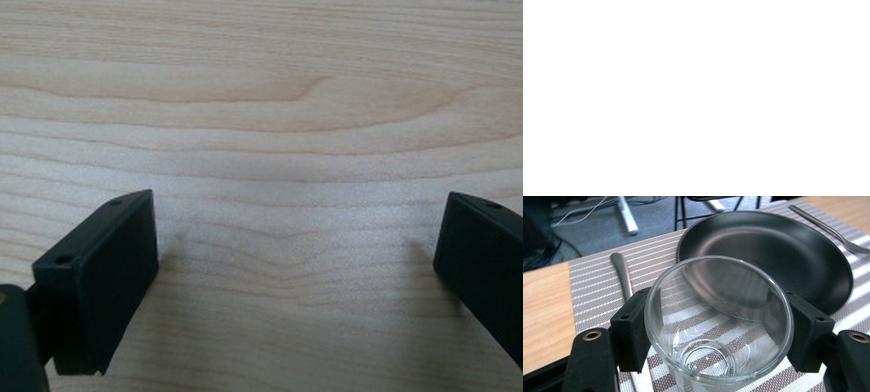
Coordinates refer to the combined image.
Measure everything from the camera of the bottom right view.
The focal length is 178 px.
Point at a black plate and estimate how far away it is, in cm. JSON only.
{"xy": [785, 248], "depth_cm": 25.6}
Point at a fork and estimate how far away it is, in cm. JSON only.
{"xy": [850, 246], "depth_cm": 27.3}
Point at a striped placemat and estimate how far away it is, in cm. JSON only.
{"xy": [597, 290], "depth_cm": 22.6}
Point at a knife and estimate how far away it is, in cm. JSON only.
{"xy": [623, 272], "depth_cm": 23.6}
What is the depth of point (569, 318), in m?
0.20
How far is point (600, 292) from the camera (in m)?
0.22
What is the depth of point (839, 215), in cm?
33.5
